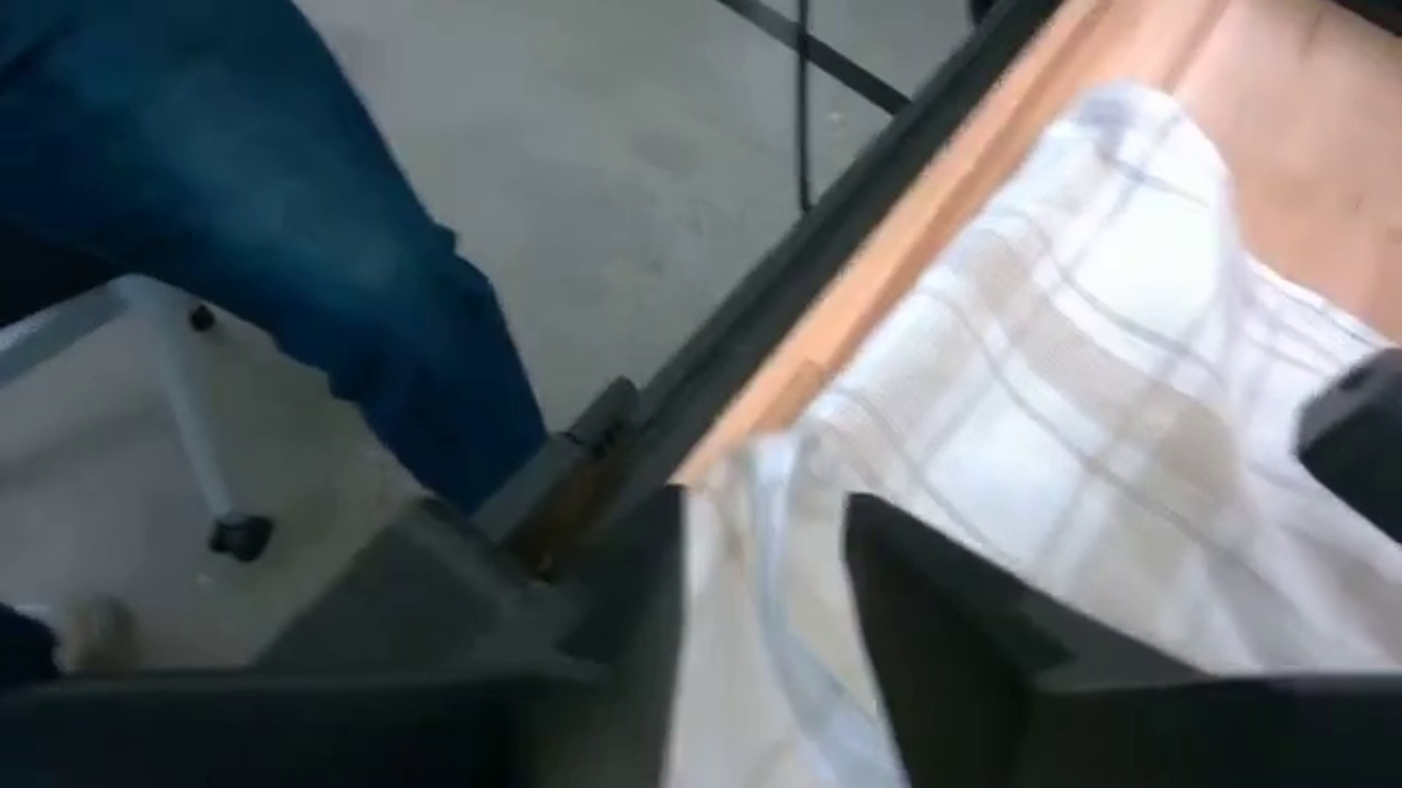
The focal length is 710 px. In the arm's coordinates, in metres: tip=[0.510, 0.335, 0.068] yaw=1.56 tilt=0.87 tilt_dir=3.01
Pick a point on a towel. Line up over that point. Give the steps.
Towel: at (745, 592)
Going straight down, the gripper lands at: (713, 604)
Offset right in the picture ≈ 0.007 m
Offset up in the picture ≈ 0.003 m
Picture right, in the arm's axes = (cos(yaw), sin(yaw)) = (cos(1.56), sin(1.56)) = (0.011, 1.000)
Picture up, in the arm's axes = (-sin(yaw), cos(yaw)) = (-1.000, 0.011)
Move = offset right × picture right + offset up × picture up = 0.007 × (0.011, 1.000) + 0.003 × (-1.000, 0.011) = (-0.003, 0.007) m
Target = tip + move = (0.510, 0.335) + (-0.003, 0.007) = (0.507, 0.342) m
Length of the move = √((-0.003)² + 0.007²) = 0.008 m
Lined up already (within 0.02 m)? 0.008 < 0.02, so yes
